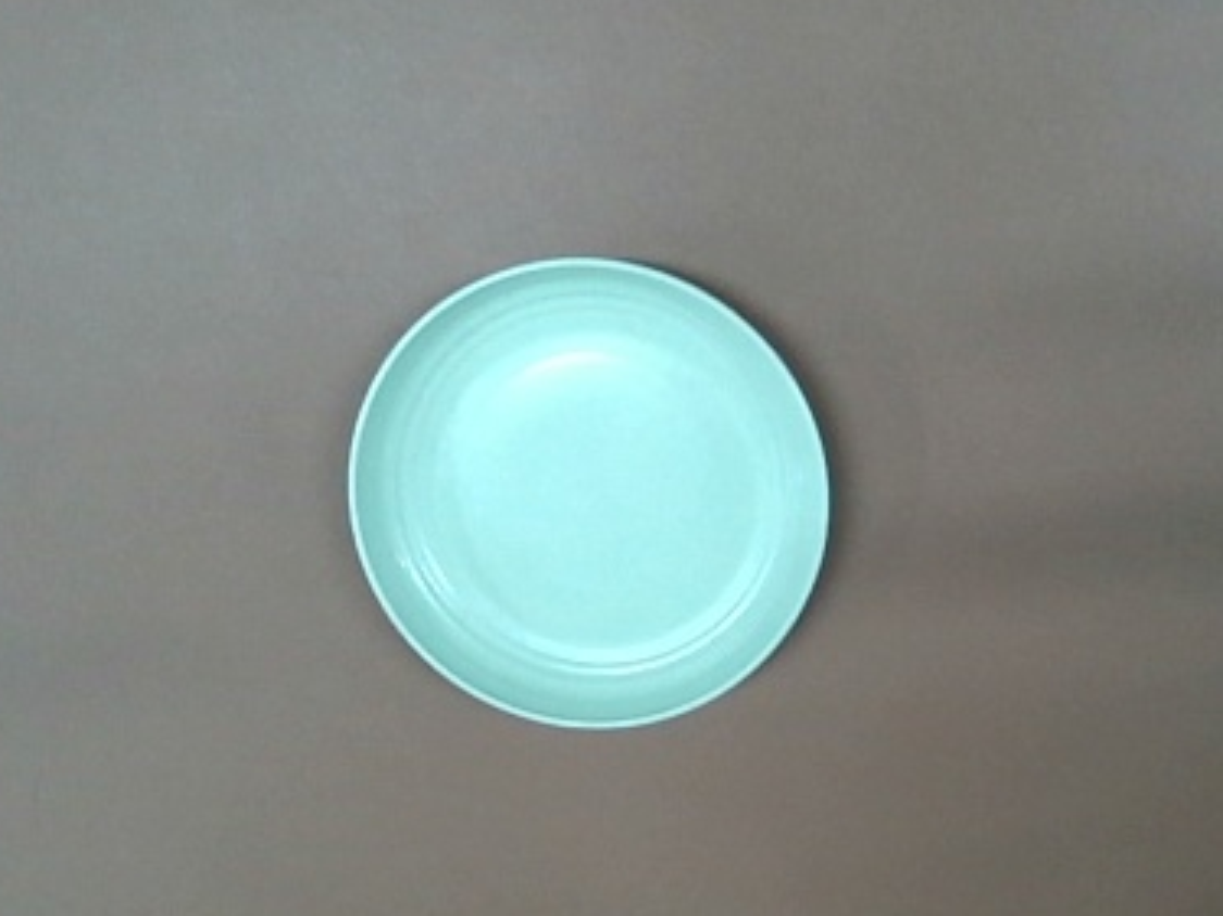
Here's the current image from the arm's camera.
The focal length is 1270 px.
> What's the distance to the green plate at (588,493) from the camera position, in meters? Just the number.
0.544
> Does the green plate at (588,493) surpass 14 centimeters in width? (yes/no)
Yes.
